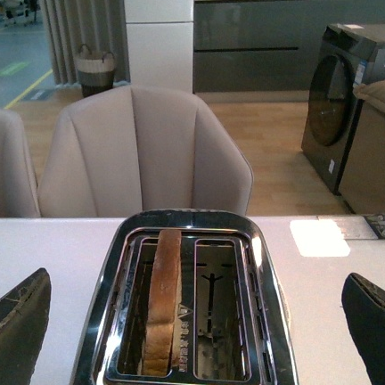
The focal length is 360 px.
In a straight line, how far is the bread at (165, 297) from the fingertips? Give it in mm. Roughly is fine. Reply in plain English.
147 mm in a straight line.
How far is it from the fingertips to the silver toaster at (264, 343)? Give it in mm. Roughly is fine. Reply in plain English.
It's 184 mm.
